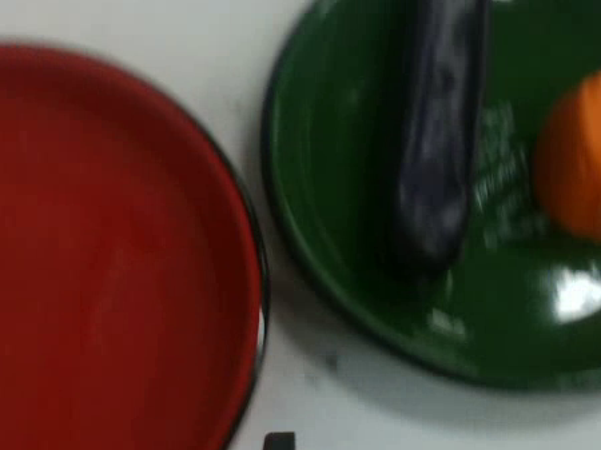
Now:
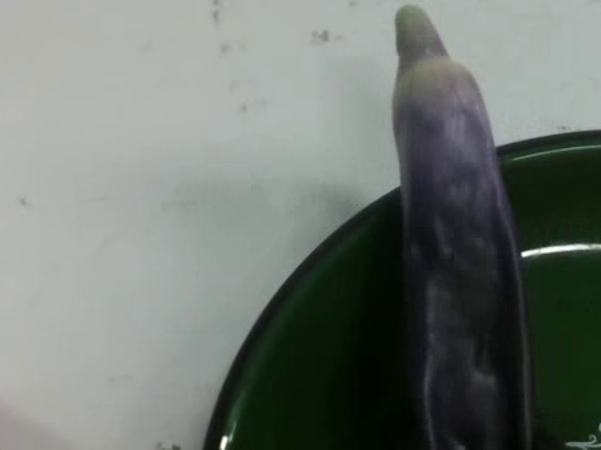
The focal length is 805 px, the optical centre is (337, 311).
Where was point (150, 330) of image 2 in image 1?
[219, 38]
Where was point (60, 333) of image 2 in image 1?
[159, 35]
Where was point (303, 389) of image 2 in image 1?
[324, 68]
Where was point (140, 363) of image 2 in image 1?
[213, 58]
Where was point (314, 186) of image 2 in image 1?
out of view
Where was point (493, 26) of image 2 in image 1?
out of view
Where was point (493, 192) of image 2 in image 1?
out of view
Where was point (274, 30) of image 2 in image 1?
out of view
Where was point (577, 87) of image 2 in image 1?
out of view
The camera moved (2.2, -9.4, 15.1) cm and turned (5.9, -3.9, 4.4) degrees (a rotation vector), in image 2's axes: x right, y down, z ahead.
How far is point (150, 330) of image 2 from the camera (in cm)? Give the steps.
Same point in image 1: (219, 38)
Lens distortion: small
Without the rotation = (219, 38) rotated by (-5.9, 3.9, -4.4) degrees = (260, 137)
Parallax in y = 137 - 330 = -193 px
Pixels from centre = 137 - 311 = -174 px
Depth = (focal length × move down - pixels from centre × move ahead) / parallax = (805 × (-9.4) - (-174) × 15.1) / (-193) = (-7567 - (-2627.4)) / (-193) = -4939.6 / (-193) = 25.6 cm
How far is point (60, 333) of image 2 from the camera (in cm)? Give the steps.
Same point in image 1: (159, 35)
Lens distortion: small
Without the rotation = (159, 35) rotated by (-5.9, 3.9, -4.4) degrees = (203, 139)
Parallax in y = 139 - 333 = -194 px
Pixels from centre = 139 - 311 = -172 px
Depth = (focal length × move down - pixels from centre × move ahead) / parallax = (805 × (-9.4) - (-172) × 15.1) / (-194) = (-7567 - (-2597.2)) / (-194) = -4969.8 / (-194) = 25.6 cm
